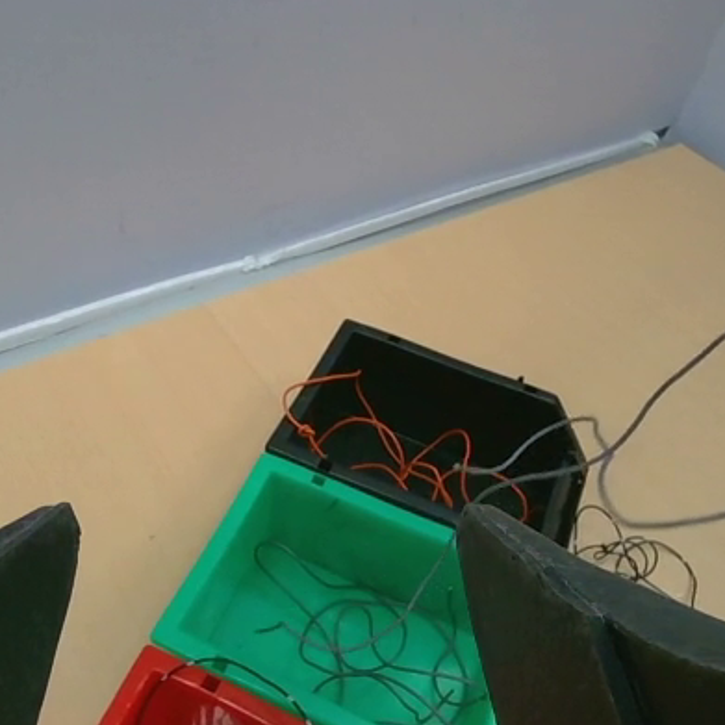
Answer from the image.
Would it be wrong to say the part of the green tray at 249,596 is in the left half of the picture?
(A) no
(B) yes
A
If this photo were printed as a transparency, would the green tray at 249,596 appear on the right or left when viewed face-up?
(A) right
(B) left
B
